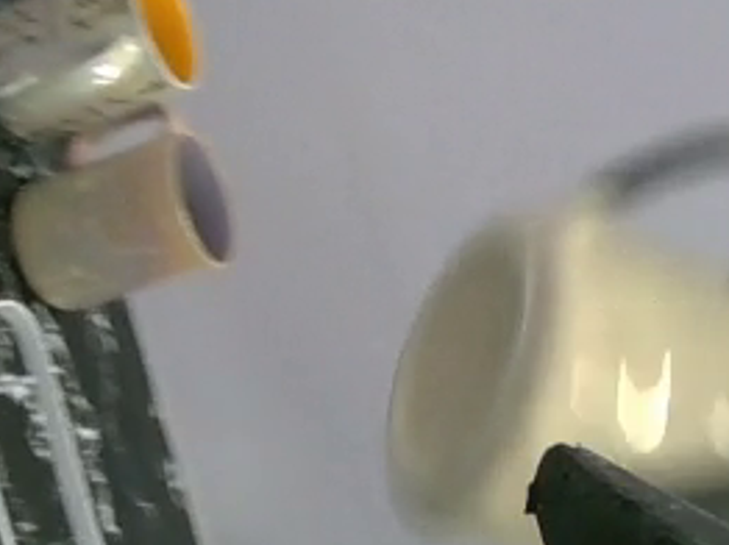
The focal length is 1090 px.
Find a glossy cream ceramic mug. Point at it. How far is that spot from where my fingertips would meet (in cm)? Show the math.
Where the fingertips would meet: at (226, 460), depth ≈ 14.9 cm
Glossy cream ceramic mug: at (134, 218), depth ≈ 63.2 cm
Forward = object depth - fingertip depth = 63.2 - 14.9 = 48.3 cm
Right of the fingertips ≈ -5.9 cm
Down from the fingertips ≈ -7.8 cm
Distance = sqrt(forward^2 + right^2 + down^2) = sqrt(48.3^2 + (-5.9)^2 + (-7.8)^2) = 49.3 cm
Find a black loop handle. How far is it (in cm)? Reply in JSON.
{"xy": [716, 148], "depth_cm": 72.4}
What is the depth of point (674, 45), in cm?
72.7
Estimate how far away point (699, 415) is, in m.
0.237
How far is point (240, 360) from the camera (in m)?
0.863
